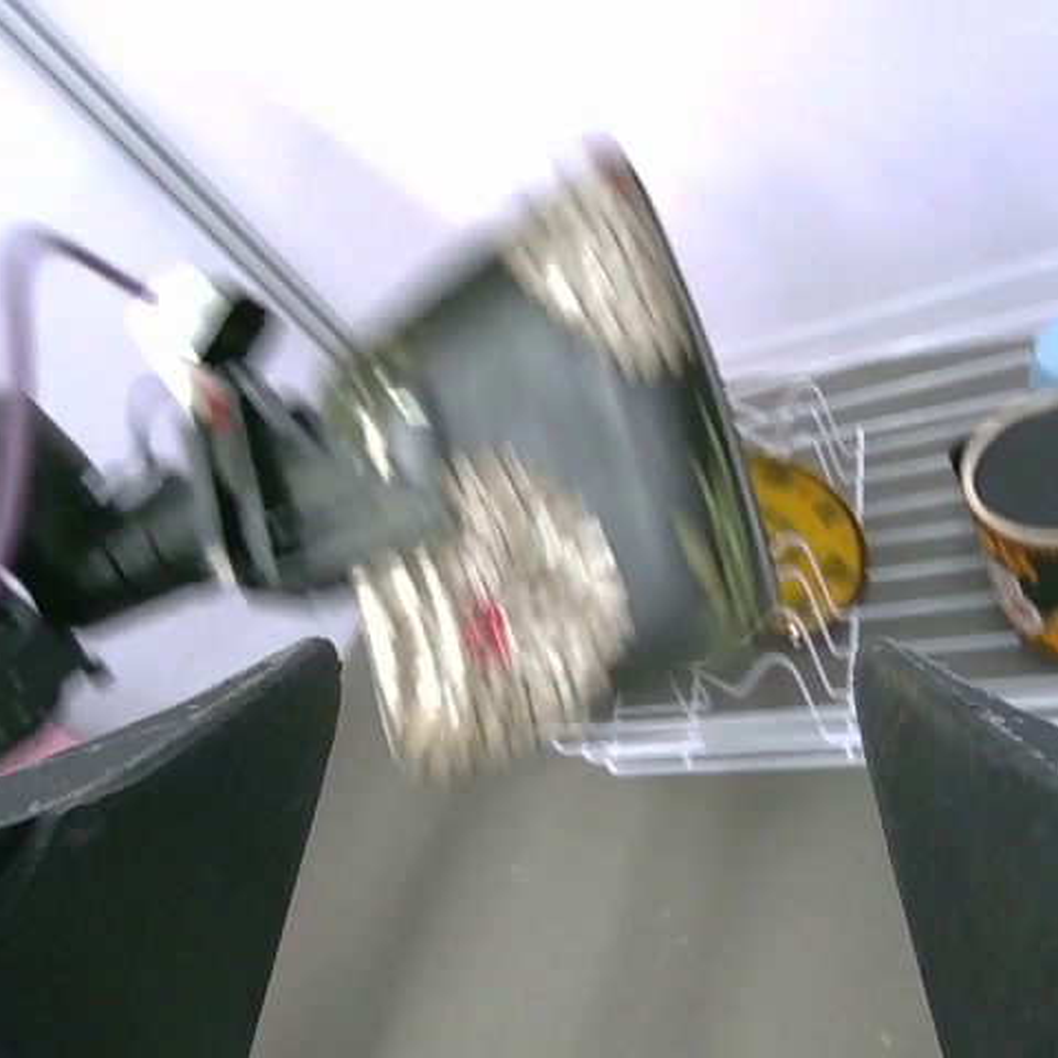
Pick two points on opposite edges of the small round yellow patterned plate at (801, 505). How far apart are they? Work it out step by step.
True span ≈ 11.1 cm
Opposite edges: (796, 464), (835, 623)
Span in pixels = √((835 − 796)² + (623 − 464)²) = 164 px
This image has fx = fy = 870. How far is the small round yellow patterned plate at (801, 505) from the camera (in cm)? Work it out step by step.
Distance = focal length × true span / span in pixels = 870 × 11.1 / 164 = 58.9 cm
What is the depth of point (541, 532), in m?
0.333
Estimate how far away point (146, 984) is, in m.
0.087
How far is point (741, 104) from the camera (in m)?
0.597
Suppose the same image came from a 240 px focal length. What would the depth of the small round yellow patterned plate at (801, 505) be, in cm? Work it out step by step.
Distance = focal length × true span / span in pixels = 240 × 11.1 / 164 = 16.2 cm
